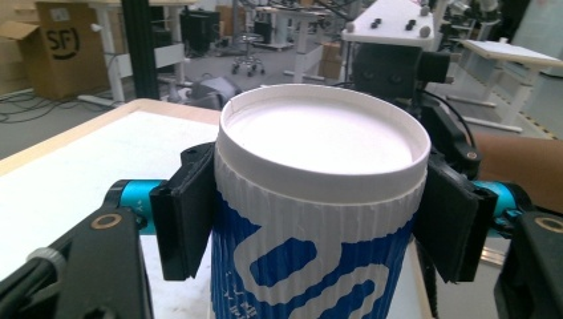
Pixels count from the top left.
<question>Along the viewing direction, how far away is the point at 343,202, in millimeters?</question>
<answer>Around 66 mm.</answer>
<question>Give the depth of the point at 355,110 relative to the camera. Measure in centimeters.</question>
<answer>It's 10.2 cm away.</answer>
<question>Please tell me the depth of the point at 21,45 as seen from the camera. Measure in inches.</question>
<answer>Somewhere near 77.9 in.</answer>
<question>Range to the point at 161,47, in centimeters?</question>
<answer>I'd estimate 228.8 cm.</answer>
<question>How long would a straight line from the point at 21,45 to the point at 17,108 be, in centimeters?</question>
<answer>They're about 43.1 cm apart.</answer>
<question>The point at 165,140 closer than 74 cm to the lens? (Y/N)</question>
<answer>Y</answer>
